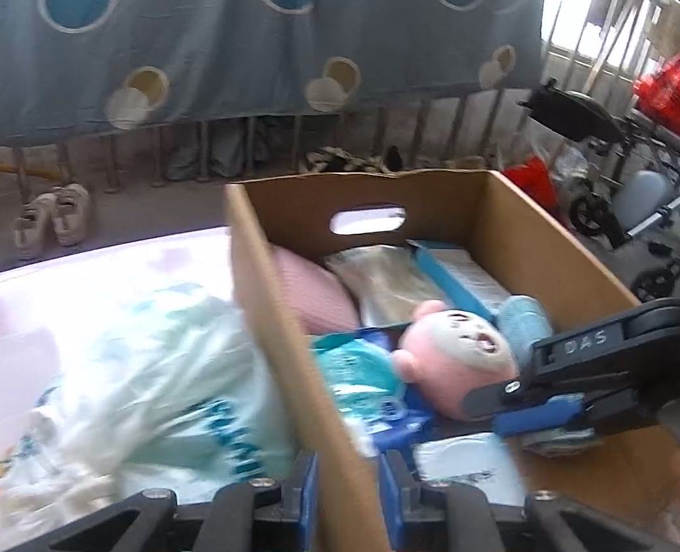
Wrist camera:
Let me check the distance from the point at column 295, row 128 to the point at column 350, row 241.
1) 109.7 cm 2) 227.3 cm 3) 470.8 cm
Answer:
1) 109.7 cm
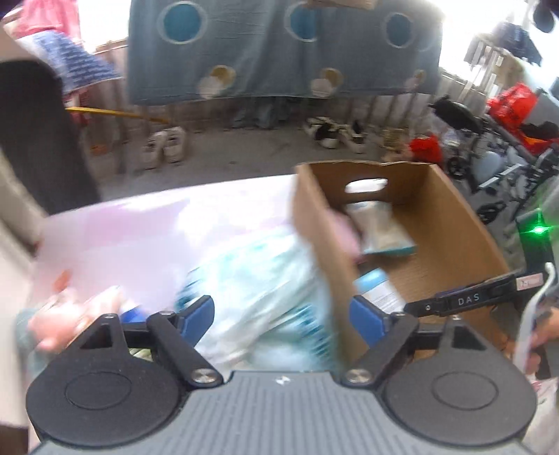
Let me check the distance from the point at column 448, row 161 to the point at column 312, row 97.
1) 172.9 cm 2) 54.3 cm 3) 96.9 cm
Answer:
3) 96.9 cm
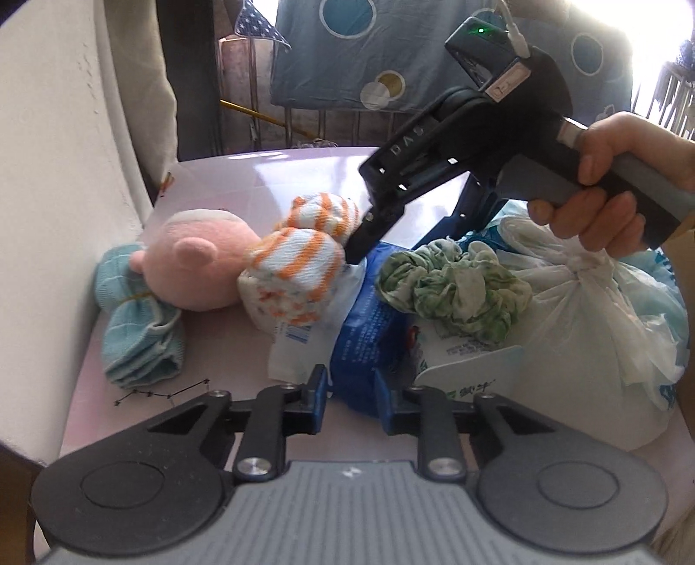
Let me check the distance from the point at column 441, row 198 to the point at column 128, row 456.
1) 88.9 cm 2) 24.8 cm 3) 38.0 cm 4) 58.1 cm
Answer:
3) 38.0 cm
